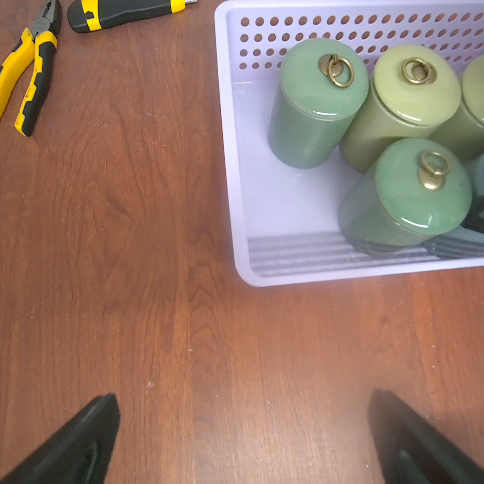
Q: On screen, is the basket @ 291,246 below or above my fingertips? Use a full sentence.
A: The basket @ 291,246 appears above the fingertips in the camera image.
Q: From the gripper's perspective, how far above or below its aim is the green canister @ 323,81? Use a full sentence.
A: In the wrist camera image, the vertical offset of the green canister @ 323,81 from the gripper's pointing line is 10.1 centimetres up.
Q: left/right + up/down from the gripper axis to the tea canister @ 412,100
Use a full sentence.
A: Aligning the claw with the tea canister @ 412,100 in the gripper frame takes 14.2 centimetres right and 8.8 centimetres up.
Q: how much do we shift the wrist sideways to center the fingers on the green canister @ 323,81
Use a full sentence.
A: The lateral shift required before the jaws line up with the green canister @ 323,81 is 6.6 centimetres right.
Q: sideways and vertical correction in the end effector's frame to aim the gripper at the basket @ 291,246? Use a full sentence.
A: The sideways and vertical offset from the gripper's axis to the basket @ 291,246 is 4.8 centimetres right and 4.2 centimetres down.
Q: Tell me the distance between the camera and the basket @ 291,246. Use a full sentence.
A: From the look of it, the basket @ 291,246 is 29.0 centimetres from the camera.
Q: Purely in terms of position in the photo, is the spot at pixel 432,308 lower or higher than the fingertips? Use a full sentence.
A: In the photo, the spot at pixel 432,308 appears higher than the fingertips.
